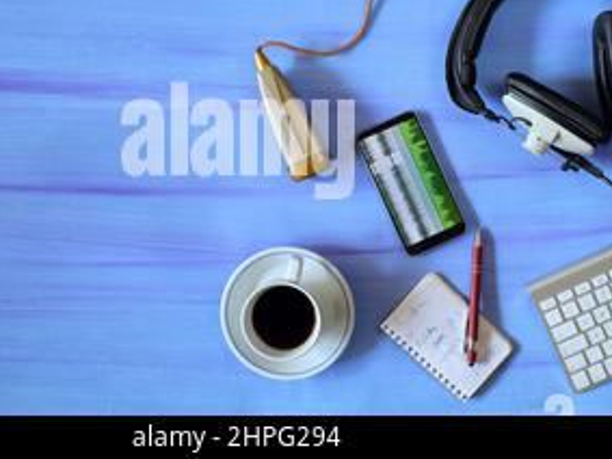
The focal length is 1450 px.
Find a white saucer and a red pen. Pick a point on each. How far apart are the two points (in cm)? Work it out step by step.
White saucer: pixel (325, 299), depth ≈ 153.5 cm
Red pen: pixel (474, 302), depth ≈ 157.2 cm
Offset in the image plane ≈ 16.5 cm
Depth offset = 157.2 − 153.5 = 3.7 cm
Straight-line distance = √(offset in the image plane² + depth offset²) = √(16.5² + 3.7²) = 16.9 cm
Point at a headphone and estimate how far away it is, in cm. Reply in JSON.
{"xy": [539, 98], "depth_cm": 153.5}
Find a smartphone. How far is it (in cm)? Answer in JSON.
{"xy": [411, 182], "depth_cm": 159.3}
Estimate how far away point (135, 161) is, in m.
1.606
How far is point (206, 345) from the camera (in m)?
1.594
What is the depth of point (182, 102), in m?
1.609
